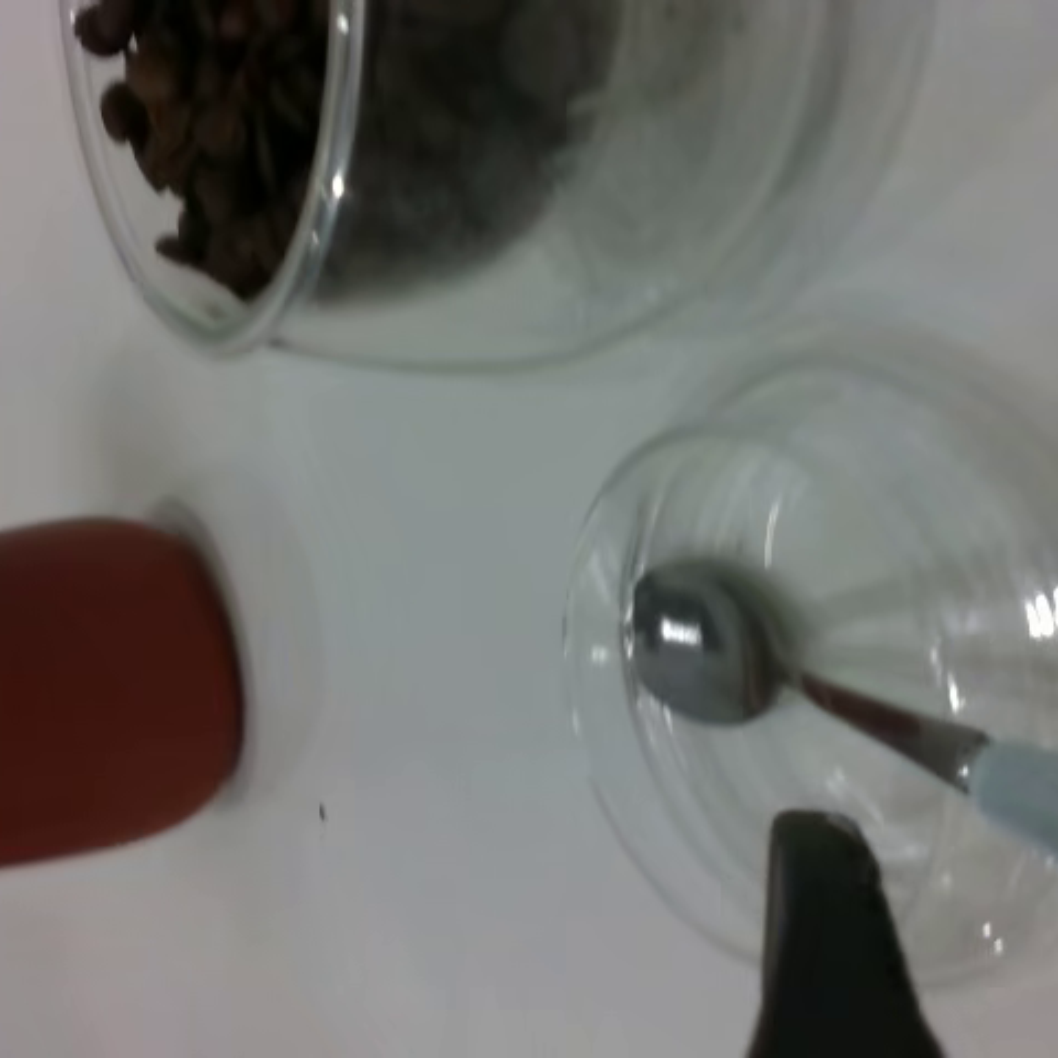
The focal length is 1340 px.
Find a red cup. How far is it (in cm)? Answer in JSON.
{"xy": [54, 704], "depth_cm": 32.6}
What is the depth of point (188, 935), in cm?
43.5
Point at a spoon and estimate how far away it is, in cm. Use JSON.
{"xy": [706, 629], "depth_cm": 20.1}
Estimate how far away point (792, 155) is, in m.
0.18
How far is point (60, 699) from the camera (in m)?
0.33
